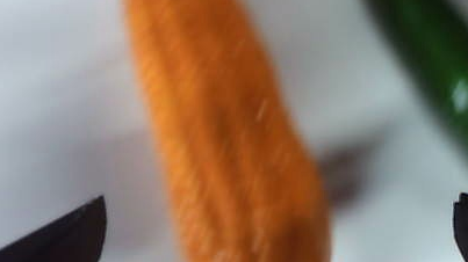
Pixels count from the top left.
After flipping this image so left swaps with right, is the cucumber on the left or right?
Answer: left
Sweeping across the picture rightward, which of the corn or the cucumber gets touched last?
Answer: the cucumber
